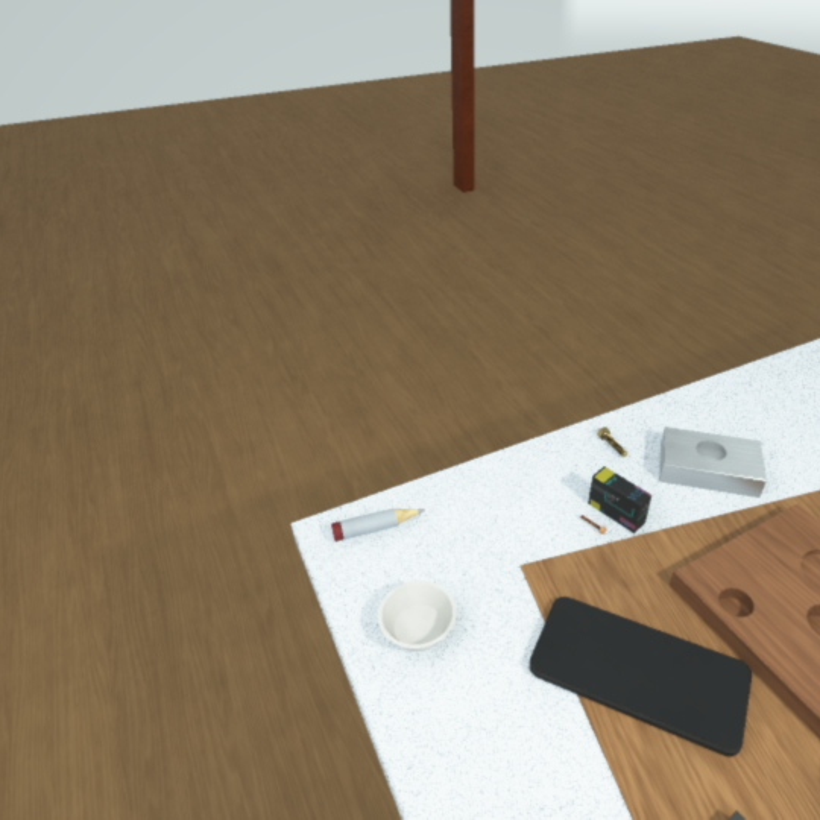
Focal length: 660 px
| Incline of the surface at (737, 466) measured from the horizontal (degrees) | 1° |
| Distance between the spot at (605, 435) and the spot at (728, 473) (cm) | 13 centimetres |
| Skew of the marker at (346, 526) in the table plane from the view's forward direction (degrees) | 78° |
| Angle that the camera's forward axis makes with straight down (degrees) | 51° |
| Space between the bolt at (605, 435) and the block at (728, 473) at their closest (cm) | 3 centimetres |
